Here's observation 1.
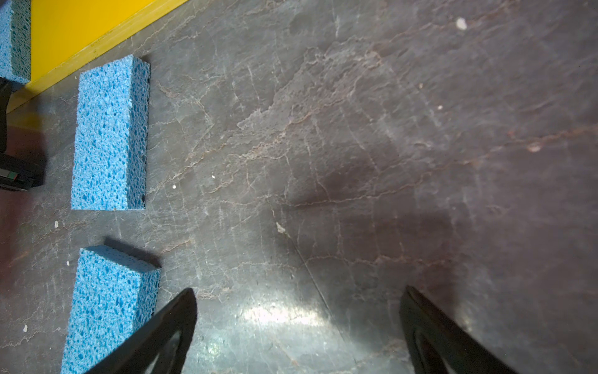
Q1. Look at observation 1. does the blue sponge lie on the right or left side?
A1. Left.

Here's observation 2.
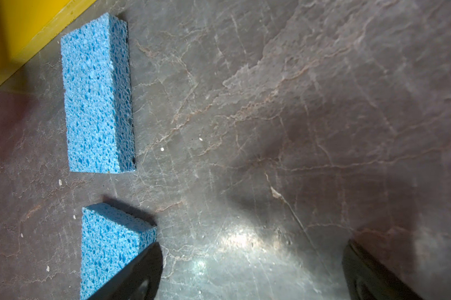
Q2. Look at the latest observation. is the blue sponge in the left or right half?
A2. Left.

